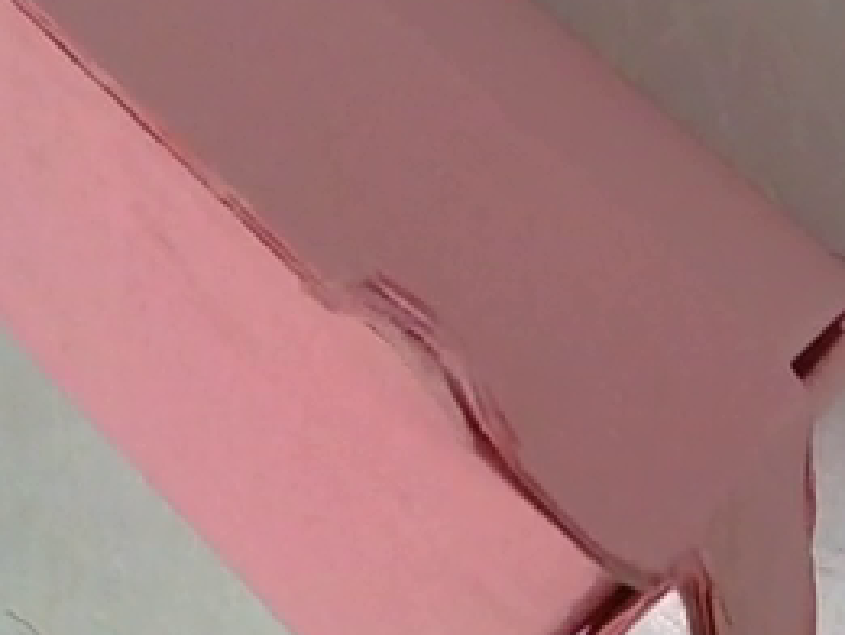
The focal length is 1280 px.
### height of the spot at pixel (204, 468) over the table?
Its height is 10.3 centimetres.

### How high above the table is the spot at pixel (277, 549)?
It's 10.3 centimetres up.

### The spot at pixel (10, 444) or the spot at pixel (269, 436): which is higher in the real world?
It's the spot at pixel (269, 436).

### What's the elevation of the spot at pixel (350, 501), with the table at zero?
It's 10.6 centimetres up.

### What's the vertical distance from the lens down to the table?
It's 20.5 centimetres up.

